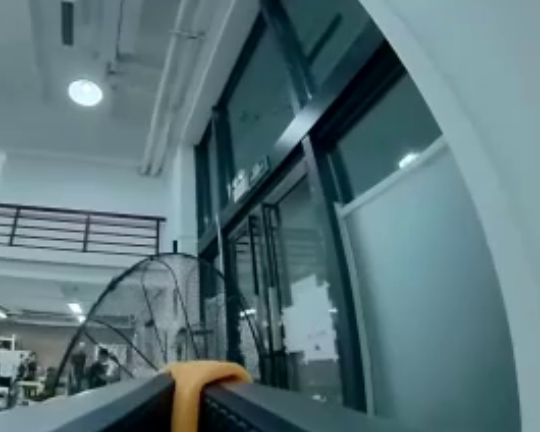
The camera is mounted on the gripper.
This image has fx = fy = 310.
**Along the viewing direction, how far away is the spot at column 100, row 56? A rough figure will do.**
3.5 m or so.

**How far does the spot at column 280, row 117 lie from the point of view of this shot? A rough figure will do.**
The depth is 2.7 m.

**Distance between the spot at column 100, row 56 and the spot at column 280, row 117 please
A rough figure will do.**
It comes to 2.8 m.

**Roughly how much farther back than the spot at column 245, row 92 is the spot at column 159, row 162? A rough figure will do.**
By about 1.7 m.

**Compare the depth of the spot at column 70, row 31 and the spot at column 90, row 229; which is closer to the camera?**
It's the spot at column 70, row 31.

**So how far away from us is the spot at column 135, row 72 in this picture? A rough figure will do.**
I'd estimate 4.0 m.

